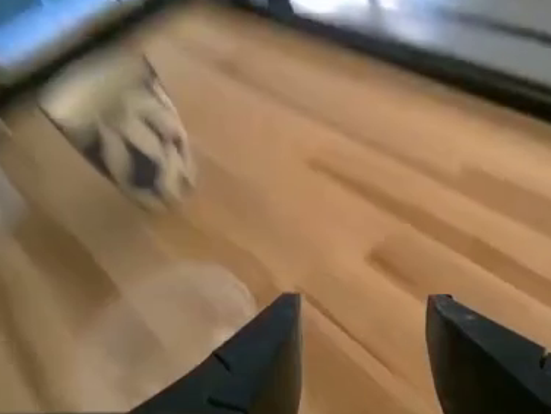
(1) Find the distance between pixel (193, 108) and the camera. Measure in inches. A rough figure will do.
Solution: 20 inches from the camera.
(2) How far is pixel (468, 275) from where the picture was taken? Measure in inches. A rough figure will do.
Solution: Roughly 11 inches from the viewpoint.
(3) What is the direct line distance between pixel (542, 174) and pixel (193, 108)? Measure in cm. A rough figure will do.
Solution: About 34 centimeters apart.
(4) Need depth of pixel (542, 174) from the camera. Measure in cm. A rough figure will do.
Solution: Depth: 32 centimeters.
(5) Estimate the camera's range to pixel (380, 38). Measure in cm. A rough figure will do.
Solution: 47 centimeters or so.
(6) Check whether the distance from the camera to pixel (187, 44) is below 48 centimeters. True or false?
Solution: false
